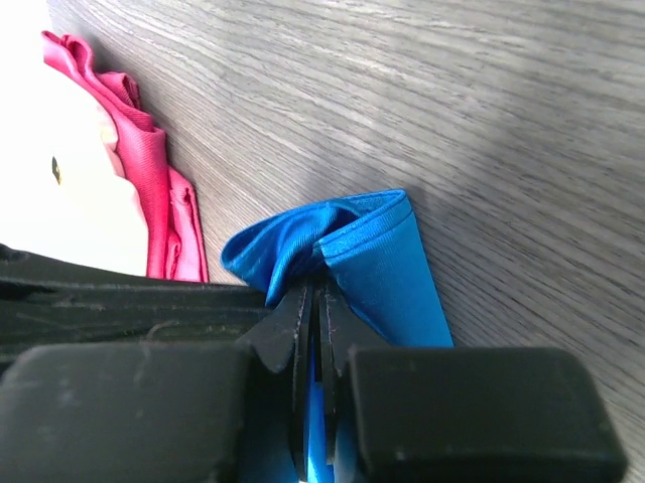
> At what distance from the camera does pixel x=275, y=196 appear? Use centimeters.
Roughly 17.2 cm from the viewpoint.
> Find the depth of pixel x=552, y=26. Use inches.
Pixel x=552, y=26 sits about 3.0 in away.
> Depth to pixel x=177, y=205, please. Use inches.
9.6 in from the camera.
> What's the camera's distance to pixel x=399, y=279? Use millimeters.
Maybe 112 mm.
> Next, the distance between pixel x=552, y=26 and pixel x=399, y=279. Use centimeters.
About 6.8 cm apart.
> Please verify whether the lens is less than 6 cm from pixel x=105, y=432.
Yes.
